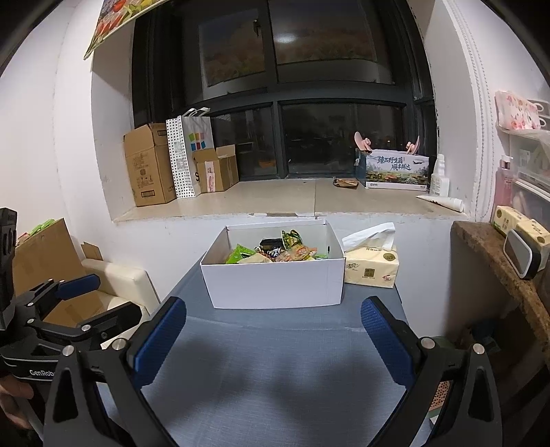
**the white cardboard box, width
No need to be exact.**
0.28m

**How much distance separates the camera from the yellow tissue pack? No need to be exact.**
0.44m

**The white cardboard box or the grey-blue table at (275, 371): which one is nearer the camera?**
the grey-blue table

